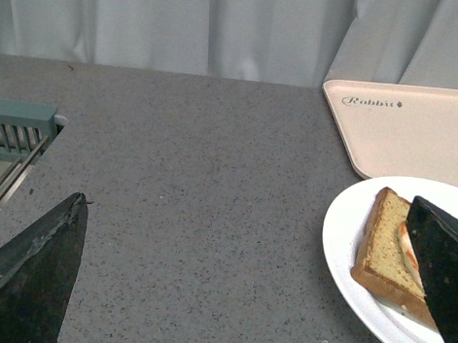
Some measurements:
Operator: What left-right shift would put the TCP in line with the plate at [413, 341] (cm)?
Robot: 14.3 to the right
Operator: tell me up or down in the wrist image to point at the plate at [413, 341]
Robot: down
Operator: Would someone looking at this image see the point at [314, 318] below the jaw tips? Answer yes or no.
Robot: yes
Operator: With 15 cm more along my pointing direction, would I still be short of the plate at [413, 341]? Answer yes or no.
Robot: no
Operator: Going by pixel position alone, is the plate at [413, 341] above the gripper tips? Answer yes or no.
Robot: no
